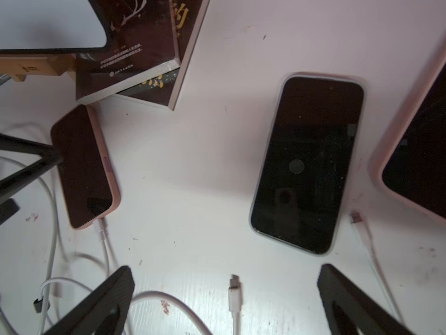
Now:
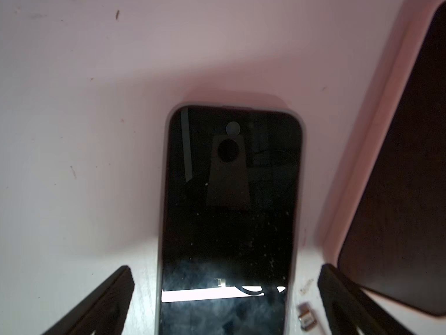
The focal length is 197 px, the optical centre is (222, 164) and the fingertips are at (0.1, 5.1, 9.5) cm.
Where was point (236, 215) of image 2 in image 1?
[315, 135]
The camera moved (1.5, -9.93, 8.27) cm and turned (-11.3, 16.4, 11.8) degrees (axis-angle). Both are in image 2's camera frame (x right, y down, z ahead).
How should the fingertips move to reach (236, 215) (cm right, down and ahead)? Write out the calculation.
Same point in image 1: (315, 135)
Lens distortion: small
Without the rotation = (315, 135) rotated by (11.3, -16.4, -11.8) degrees = (245, 85)
Parallax in y = 85 - 215 = -130 px
Pixels from centre = 85 - 164 = -79 px
Depth = (focal length · move down - pixels from centre · move ahead) / parallax = (197 · (-9.93) - (-79) · 8.27) / (-130) = (-1956.21 - (-653.33)) / (-130) = -1302.88 / (-130) = 10.0 cm
Right of the camera ≈ 0.7 cm
Down from the camera ≈ 2.4 cm
Offset = (right, down, depth) - fingertips = (0.7, 2.4, 10.0) - (0.1, 5.1, 9.5) = (0.6, -2.7, 0.5) cm
If I closed now, would that point be between the fingertips? no
